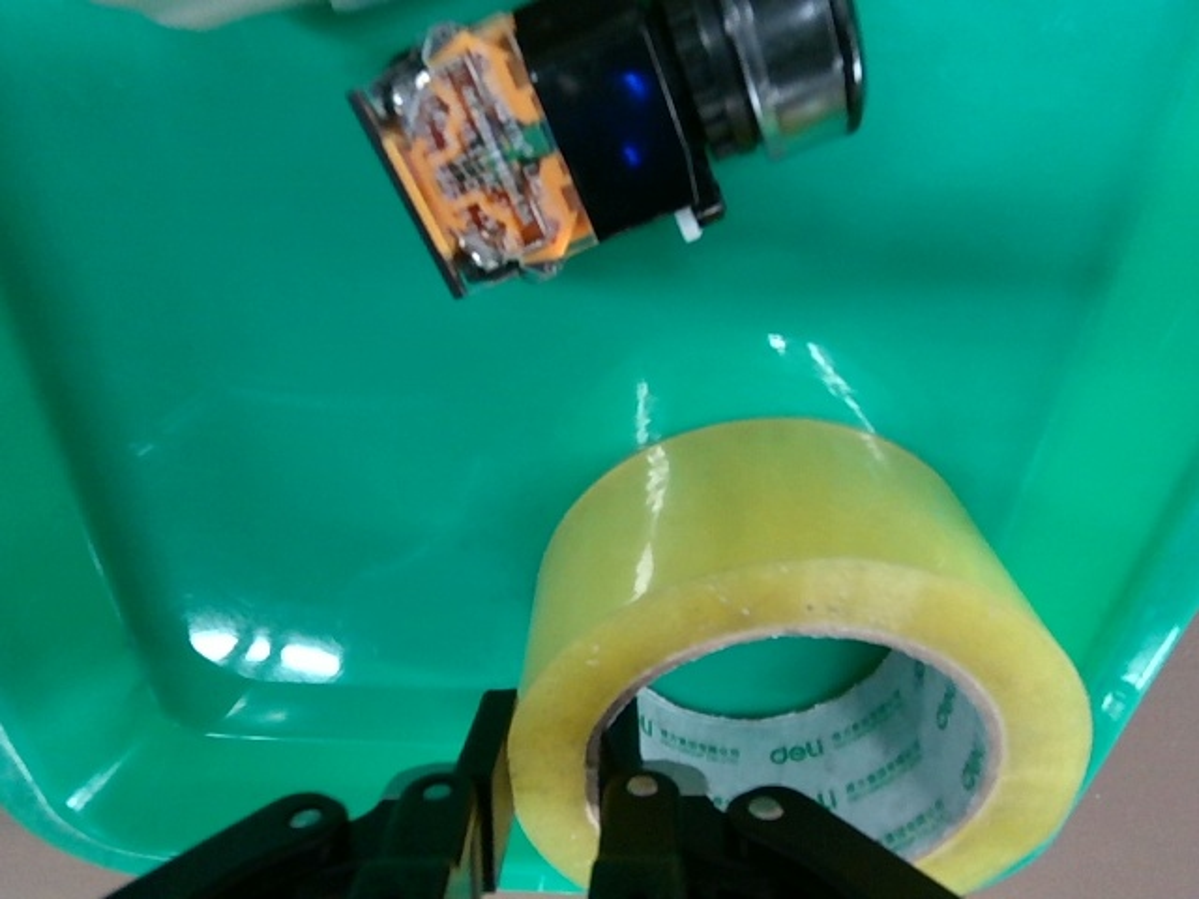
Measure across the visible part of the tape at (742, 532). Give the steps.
Real span ≈ 9.3 cm
Opposite edges: (529, 648), (1066, 659)
Span in pixels = √((1066 - 529)² + (659 - 648)²) = 537 px
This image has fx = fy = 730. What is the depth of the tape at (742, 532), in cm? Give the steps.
Distance from the camera = focal length × real span / span in pixels = 730 × 9.3 / 537 = 12.6 cm
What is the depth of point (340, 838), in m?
0.111
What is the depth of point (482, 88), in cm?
9.7
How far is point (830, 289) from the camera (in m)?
0.137
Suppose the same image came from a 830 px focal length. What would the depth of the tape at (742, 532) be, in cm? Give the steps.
Distance from the camera = focal length × real span / span in pixels = 830 × 9.3 / 537 = 14.4 cm
